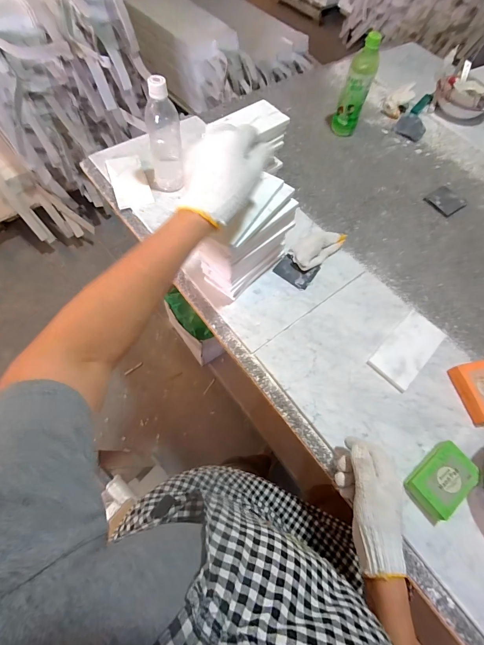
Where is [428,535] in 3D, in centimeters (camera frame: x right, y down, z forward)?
(26.0, 29.9, 44.1)

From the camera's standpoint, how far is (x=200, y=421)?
127.0cm

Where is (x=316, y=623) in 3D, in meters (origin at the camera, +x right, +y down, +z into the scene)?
(0.048, 0.194, 0.203)

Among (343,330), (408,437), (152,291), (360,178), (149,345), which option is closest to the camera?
(152,291)

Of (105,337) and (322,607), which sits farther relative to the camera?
(105,337)

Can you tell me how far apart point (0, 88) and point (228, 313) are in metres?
1.403

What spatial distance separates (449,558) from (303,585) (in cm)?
33.6

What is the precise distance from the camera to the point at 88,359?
0.284 metres

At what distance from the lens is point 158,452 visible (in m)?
1.212

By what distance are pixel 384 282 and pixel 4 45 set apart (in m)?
1.642

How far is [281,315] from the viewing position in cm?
58.6

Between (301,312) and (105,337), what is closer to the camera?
(105,337)

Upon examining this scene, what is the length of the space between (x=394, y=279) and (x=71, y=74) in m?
1.497

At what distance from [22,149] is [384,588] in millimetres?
1711

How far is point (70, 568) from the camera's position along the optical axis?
0.147 m

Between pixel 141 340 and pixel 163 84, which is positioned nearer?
pixel 163 84

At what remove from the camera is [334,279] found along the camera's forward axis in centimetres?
62.7

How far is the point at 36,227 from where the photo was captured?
1.500 metres

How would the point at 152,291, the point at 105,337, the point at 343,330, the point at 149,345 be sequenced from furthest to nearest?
the point at 149,345, the point at 343,330, the point at 152,291, the point at 105,337

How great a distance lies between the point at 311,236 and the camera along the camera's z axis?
64.5 centimetres

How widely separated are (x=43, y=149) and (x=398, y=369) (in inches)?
61.85

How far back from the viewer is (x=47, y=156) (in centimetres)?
133.9

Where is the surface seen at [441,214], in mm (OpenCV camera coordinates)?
(466, -253, 737)
